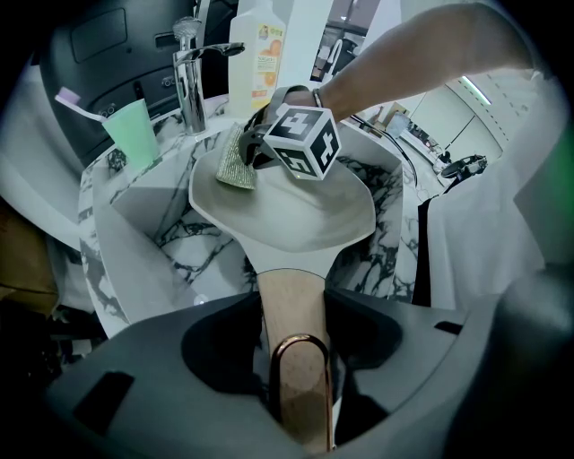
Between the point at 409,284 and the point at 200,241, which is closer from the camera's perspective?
the point at 409,284

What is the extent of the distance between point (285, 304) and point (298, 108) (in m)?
0.208

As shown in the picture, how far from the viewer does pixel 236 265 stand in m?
0.233

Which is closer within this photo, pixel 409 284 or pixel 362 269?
pixel 409 284

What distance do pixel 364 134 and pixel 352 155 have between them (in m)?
0.055

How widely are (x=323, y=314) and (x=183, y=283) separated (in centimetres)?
24.7

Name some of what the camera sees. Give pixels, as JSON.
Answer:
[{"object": "handle", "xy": [289, 292]}]

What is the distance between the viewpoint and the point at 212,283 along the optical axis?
211mm

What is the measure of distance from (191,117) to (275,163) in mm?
184

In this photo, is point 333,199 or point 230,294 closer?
point 230,294

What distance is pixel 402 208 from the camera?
135 mm

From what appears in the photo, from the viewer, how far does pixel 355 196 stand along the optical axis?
25.6 cm

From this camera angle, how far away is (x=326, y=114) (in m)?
0.125

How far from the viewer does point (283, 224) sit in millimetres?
273

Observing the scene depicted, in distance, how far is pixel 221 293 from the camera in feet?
0.674

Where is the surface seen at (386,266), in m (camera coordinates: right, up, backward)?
(0.092, -0.037, -0.108)

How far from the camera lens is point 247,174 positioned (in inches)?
11.19

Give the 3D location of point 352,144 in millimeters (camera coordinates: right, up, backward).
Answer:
(143, 178, -252)
